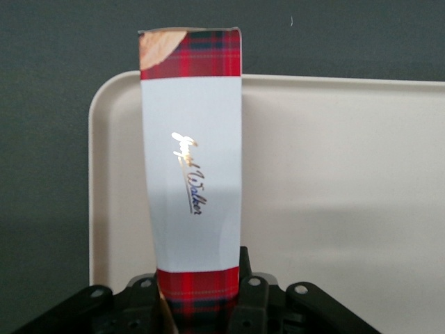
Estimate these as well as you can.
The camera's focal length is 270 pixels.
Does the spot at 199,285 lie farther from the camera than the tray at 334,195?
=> no
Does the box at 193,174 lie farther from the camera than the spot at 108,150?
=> no
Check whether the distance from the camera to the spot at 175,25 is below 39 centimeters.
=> yes
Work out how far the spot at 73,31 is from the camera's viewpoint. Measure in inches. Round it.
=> I'd say 8 inches.
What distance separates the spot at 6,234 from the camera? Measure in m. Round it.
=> Its depth is about 0.20 meters.
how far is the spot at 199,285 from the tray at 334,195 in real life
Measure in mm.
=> My estimate is 149 millimeters.
